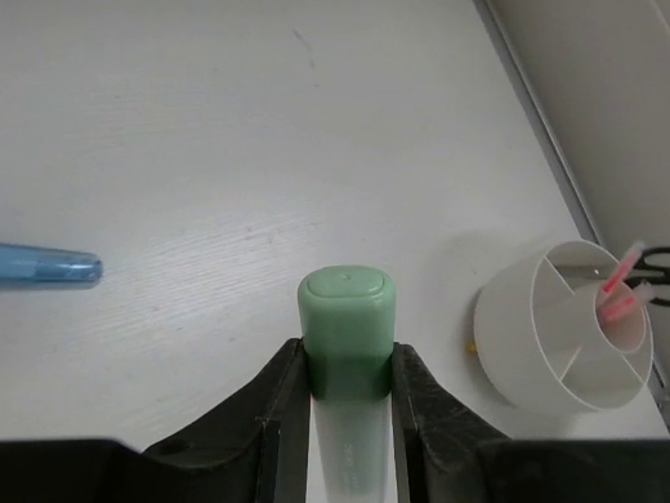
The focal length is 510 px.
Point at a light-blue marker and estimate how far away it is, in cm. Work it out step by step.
Location: (25, 265)
Edge pixels: (31, 246), (31, 288)
Apparent size = 288 - 246 = 42 px
Real size ~ 2.7 cm
Distance from the camera = focal length * real size / apparent size = 510 * 2.7 / 42 = 32.8 cm
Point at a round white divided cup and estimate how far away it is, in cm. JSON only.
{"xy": [527, 357], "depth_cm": 39.4}
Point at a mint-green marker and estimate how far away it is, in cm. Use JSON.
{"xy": [345, 319], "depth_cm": 11.6}
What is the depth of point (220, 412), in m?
0.093
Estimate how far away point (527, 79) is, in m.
0.652
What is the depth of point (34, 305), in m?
0.318
